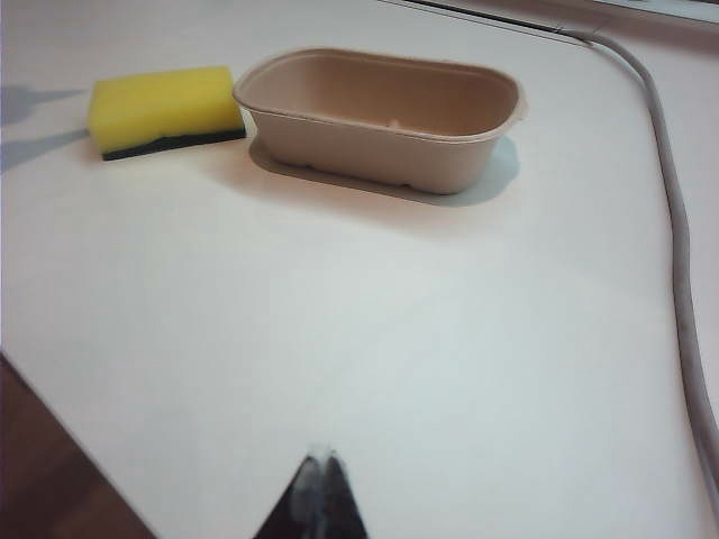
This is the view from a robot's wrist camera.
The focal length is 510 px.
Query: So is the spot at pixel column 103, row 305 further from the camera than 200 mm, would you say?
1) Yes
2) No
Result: 1)
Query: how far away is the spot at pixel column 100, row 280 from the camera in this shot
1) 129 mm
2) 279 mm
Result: 2)
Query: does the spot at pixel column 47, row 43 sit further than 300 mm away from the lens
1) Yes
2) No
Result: 1)
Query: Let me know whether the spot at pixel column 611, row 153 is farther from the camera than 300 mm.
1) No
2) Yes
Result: 2)
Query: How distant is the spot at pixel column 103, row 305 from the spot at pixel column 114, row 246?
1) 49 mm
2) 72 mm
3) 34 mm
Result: 1)
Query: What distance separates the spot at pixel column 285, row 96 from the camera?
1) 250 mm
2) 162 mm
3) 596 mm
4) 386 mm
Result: 4)
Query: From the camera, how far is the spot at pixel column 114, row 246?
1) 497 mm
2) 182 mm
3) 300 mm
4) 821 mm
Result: 3)
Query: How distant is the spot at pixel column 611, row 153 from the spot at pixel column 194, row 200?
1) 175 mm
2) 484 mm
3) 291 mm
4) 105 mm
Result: 3)
